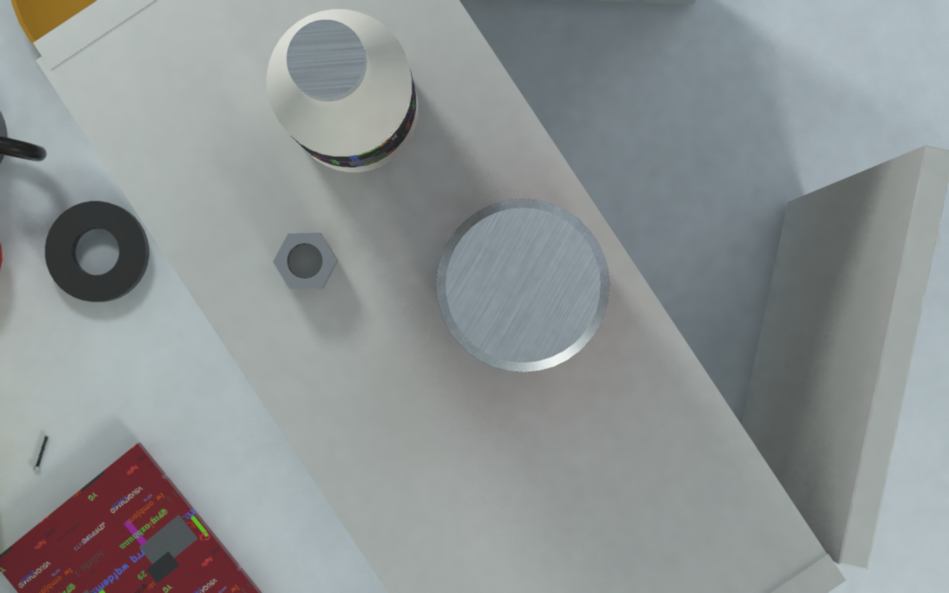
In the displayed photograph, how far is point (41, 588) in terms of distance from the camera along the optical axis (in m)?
1.806

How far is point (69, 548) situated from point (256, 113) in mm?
629

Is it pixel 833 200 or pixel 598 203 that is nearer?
pixel 833 200

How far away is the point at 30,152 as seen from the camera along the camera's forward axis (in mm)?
1746

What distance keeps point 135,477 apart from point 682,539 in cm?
64.1

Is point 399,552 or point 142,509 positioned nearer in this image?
point 399,552

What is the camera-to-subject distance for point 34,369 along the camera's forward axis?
5.986 feet

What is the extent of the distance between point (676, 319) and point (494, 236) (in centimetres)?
69.1

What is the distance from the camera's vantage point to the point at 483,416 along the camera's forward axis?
4.118 feet

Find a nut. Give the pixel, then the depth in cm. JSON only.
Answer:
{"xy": [285, 255], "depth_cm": 124.3}

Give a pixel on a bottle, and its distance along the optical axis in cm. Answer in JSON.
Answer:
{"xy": [343, 90], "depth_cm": 102.6}

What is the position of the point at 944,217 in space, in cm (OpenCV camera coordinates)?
(31.9, -5.3, 182.4)

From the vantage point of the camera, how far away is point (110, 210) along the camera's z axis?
180.6 cm

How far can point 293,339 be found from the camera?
1.256 metres

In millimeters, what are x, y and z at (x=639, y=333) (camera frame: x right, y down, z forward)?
(77, 17, 1255)

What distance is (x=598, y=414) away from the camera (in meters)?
1.255

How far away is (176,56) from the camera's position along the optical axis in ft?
4.126

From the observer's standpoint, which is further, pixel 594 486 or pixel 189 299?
pixel 189 299

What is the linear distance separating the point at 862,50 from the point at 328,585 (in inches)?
20.16
